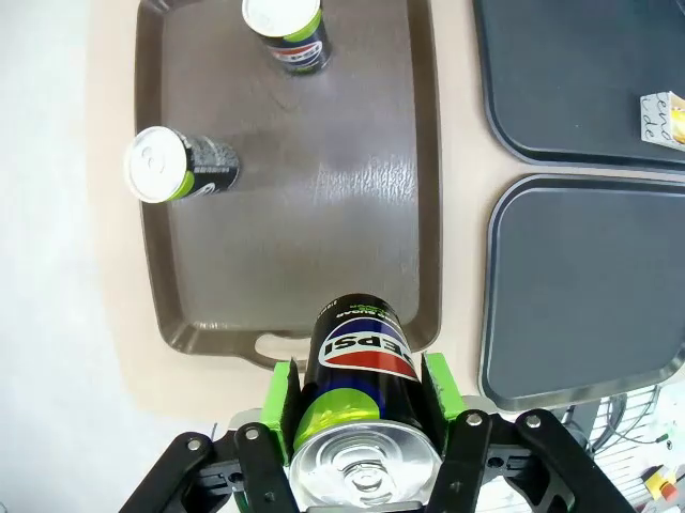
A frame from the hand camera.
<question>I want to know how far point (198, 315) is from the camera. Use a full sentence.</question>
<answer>Point (198, 315) is at a depth of 0.395 m.</answer>
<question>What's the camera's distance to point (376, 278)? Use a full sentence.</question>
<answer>The picture puts point (376, 278) at a depth of 0.375 m.</answer>
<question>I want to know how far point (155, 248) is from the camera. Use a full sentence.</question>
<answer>From the lens, point (155, 248) is about 0.362 m away.</answer>
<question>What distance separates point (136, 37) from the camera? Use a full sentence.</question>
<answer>The picture puts point (136, 37) at a depth of 0.302 m.</answer>
